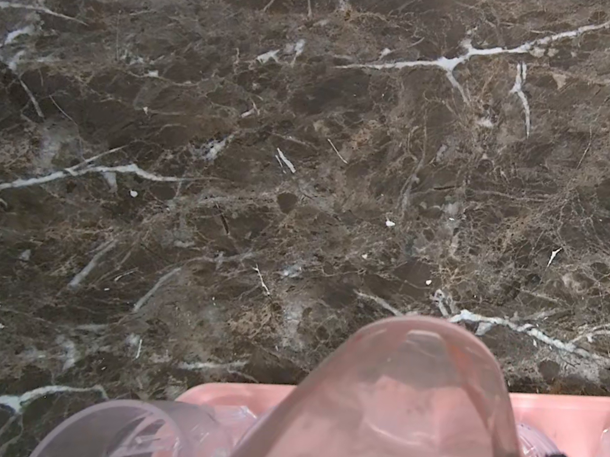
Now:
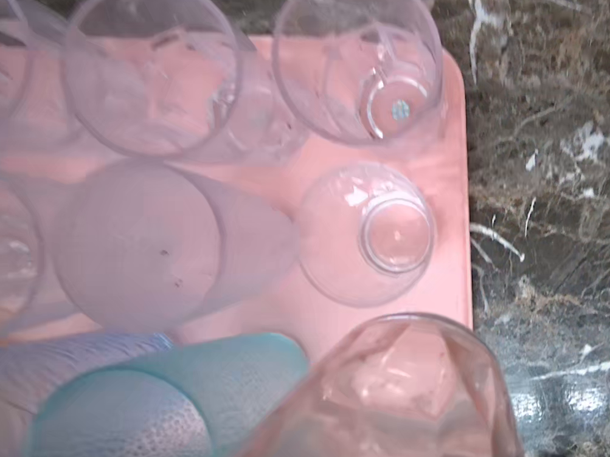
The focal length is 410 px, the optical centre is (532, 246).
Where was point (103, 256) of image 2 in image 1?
out of view
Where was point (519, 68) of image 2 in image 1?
out of view
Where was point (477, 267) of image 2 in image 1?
out of view
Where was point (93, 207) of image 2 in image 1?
out of view
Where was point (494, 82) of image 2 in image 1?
out of view
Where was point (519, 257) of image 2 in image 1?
out of view
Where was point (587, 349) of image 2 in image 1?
out of view
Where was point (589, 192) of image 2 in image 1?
out of view
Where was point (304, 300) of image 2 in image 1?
out of view
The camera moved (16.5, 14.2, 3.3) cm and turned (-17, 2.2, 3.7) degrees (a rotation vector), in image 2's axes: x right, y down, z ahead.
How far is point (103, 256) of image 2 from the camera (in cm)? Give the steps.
In image 1: out of view, so can't triangulate
Depth ≈ 19.1 cm
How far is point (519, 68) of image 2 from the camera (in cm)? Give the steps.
In image 1: out of view, so can't triangulate
Depth ≈ 30.5 cm
